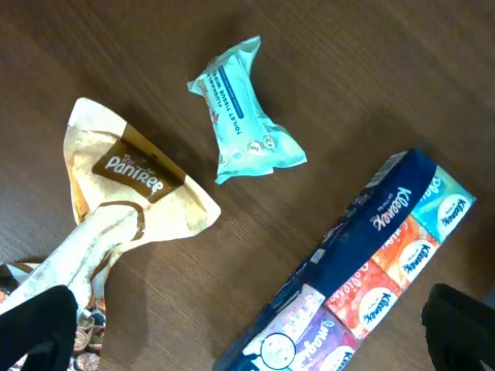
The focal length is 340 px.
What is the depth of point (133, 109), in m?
0.317
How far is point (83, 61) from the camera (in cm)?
31.5
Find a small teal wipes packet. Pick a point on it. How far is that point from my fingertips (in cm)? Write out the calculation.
Where the fingertips would meet: at (260, 304), depth ≈ 9.5 cm
Small teal wipes packet: at (259, 147), depth ≈ 28.2 cm
Forward = object depth - fingertip depth = 28.2 - 9.5 = 18.7 cm
Right of the fingertips ≈ -0.3 cm
Down from the fingertips ≈ -6.6 cm
Distance = √(forward² + right² + down²) = √(18.7² + (-0.3)² + (-6.6)²) = 19.8 cm
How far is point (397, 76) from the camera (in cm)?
36.0
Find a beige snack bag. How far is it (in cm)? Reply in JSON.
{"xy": [142, 205], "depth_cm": 27.1}
